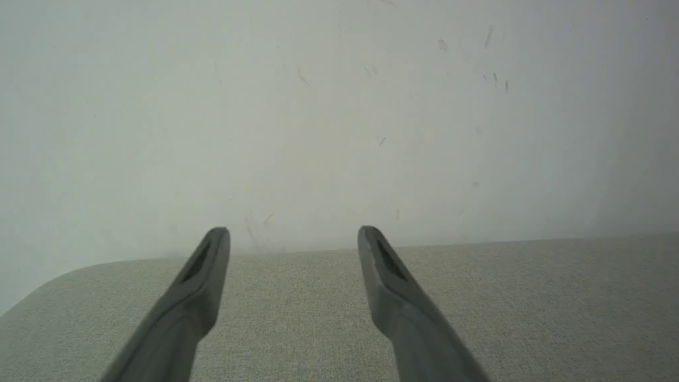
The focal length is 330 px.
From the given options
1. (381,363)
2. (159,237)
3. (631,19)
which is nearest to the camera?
(381,363)

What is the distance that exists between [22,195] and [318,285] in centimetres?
55.3

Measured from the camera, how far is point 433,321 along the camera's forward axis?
0.07 metres

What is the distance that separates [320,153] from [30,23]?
17.88 inches

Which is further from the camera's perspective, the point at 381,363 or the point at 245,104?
the point at 245,104

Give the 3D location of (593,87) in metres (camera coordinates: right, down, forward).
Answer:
(0.362, -0.148, 0.491)

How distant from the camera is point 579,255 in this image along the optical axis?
1.293 feet

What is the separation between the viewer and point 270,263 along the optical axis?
1.418 ft

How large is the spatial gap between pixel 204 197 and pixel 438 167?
38.2cm

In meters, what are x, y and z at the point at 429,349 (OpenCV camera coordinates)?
(0.017, 0.030, 0.064)

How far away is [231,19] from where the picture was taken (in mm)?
422

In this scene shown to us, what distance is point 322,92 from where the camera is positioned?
1.545 ft

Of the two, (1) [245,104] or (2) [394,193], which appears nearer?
(1) [245,104]

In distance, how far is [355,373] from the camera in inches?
10.23

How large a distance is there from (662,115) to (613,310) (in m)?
0.39

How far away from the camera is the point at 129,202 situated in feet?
1.73

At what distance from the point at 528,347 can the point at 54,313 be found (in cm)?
48.8

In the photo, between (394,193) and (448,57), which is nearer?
(448,57)

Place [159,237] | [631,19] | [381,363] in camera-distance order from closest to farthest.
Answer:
[381,363], [631,19], [159,237]

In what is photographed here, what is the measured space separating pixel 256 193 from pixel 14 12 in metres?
0.43

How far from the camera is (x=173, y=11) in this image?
16.24 inches

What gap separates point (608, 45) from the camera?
0.47m

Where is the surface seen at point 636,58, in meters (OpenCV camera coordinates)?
(0.415, -0.185, 0.476)
